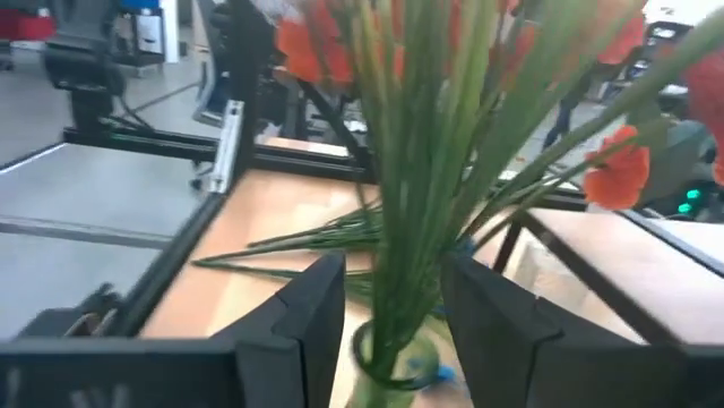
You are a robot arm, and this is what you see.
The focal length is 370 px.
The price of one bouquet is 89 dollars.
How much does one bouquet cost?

One bouquet costs 89 dollars.

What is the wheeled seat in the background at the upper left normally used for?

Sitting on

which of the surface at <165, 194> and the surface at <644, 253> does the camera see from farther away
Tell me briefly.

Probably the surface at <165, 194>.

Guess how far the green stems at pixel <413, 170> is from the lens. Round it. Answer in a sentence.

The green stems at pixel <413, 170> sit about 4 inches away.

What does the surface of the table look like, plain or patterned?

The table has a plain, light tan surface.

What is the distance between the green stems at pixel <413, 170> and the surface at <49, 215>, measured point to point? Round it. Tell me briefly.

Approximately 88 inches.

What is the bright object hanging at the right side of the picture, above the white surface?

It is a red-orange flower.

